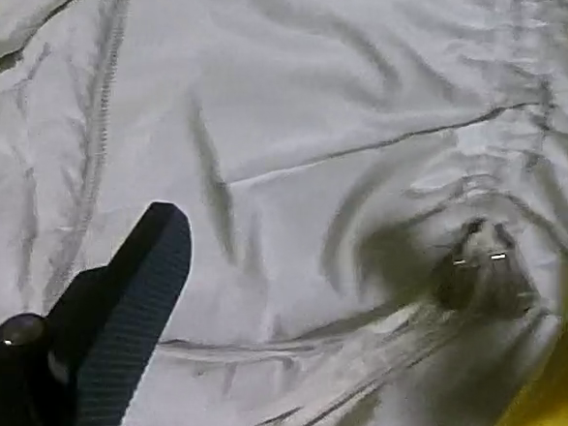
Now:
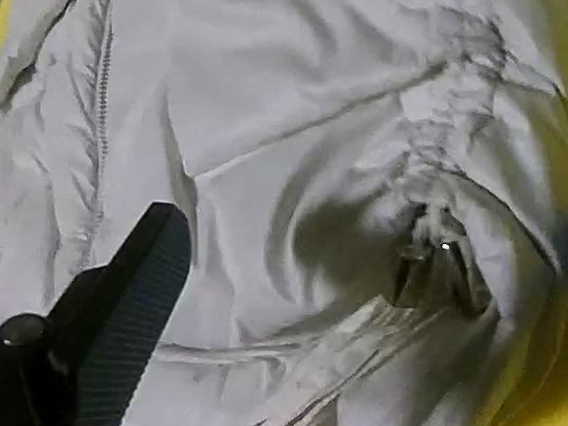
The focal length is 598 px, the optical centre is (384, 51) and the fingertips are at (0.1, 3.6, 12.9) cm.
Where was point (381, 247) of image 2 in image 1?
[439, 255]
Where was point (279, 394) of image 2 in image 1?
[303, 388]
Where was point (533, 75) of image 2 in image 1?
out of view
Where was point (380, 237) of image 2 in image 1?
[440, 246]
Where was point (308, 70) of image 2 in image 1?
[371, 98]
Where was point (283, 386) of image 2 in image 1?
[304, 381]
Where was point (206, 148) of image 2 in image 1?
[252, 156]
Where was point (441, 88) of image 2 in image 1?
[496, 129]
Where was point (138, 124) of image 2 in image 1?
[155, 126]
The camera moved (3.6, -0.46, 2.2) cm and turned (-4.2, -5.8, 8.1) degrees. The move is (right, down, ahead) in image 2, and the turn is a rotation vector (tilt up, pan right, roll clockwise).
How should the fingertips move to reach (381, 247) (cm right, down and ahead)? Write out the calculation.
Same point in image 1: (439, 255)
Lens distortion: small
Corrected for the turn = (439, 255) rotated by (4.2, 5.8, -8.1) degrees = (524, 196)
Parallax in x = 524 − 381 = 143 px
Pixels from centre = 524 − 384 = 140 px
Depth = (focal length × move right − pixels from centre × move ahead) / parallax = (598 × 3.6 − 140 × 2.2) / 143 = (2152.8 − 308) / 143 = 1844.8 / 143 = 12.9 cm
Right of the camera ≈ -0.1 cm
Down from the camera ≈ 4.4 cm
From the fingertips = (right, down, depth) − fingertips = (-0.1, 4.4, 12.9) − (0.1, 3.6, 12.9) = (-0.2, 0.8, 0.0) cm
Would the fingertips close on that exact spot? yes
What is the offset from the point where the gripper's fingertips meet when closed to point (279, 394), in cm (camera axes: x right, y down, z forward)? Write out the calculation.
Same point in image 1: (303, 388)
Lens distortion: too large to triangulate
Depth ≈ 11.7 cm
Right of the camera ≈ -2.4 cm
Down from the camera ≈ 7.7 cm
From the fingertips = (right, down, depth) − fingertips = (-2.4, 7.7, 11.7) − (0.1, 3.6, 12.9) = (-2.5, 4.1, -1.2) cm
Would the fingertips close on that exact spot? no
